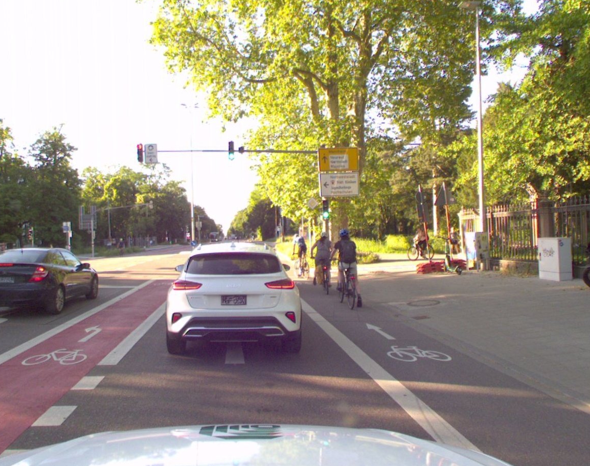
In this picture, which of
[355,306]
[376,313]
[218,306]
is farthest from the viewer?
[355,306]

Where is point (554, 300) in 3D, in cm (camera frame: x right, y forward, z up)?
(485, 1019, -128)

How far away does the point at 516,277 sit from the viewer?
46.3 feet

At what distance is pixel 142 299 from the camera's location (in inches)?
488

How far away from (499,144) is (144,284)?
40.8 feet

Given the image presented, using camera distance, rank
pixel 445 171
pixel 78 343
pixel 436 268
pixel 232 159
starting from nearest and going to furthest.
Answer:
pixel 78 343
pixel 436 268
pixel 232 159
pixel 445 171

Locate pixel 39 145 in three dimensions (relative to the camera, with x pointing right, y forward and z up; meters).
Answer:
(-32.57, 59.27, 10.94)

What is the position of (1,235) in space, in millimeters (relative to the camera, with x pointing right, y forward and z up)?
(-34931, 54727, -356)

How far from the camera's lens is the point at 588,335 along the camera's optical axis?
7403 millimetres

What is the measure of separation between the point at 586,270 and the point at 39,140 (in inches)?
2446

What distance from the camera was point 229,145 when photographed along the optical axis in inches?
874

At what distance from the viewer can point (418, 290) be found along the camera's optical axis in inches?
515

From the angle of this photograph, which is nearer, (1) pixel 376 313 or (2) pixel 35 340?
(2) pixel 35 340

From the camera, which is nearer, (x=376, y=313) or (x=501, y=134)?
(x=376, y=313)

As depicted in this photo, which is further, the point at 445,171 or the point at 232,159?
the point at 445,171

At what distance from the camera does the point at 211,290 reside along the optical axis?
6.04 metres

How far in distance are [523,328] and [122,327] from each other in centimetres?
650

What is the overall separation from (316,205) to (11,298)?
17.1 meters

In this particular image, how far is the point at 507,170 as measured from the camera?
55.5 ft

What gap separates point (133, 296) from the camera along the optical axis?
42.7ft

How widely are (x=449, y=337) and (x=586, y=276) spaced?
15.7ft

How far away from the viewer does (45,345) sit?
273 inches

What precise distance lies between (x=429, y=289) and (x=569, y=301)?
3611 mm
